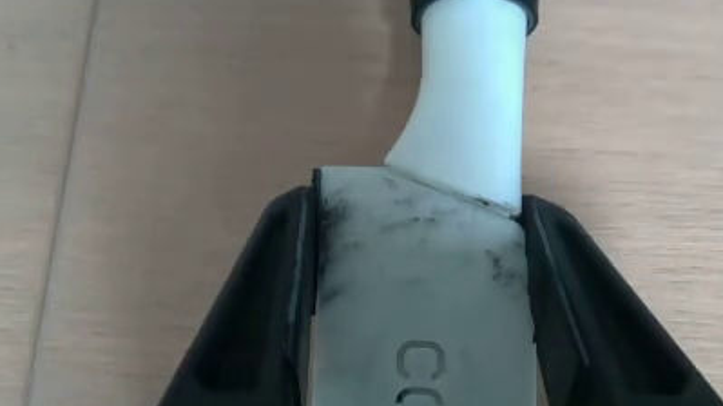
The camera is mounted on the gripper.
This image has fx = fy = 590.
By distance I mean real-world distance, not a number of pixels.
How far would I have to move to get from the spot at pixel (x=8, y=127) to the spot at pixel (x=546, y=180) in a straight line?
12.3 centimeters
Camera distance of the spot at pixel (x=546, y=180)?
13.4 centimeters
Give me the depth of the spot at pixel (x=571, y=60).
14.4 centimeters
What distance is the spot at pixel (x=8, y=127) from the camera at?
13.6 centimeters
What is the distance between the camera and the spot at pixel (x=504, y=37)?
12.2 centimeters
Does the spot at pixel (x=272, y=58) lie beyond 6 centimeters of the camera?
Yes
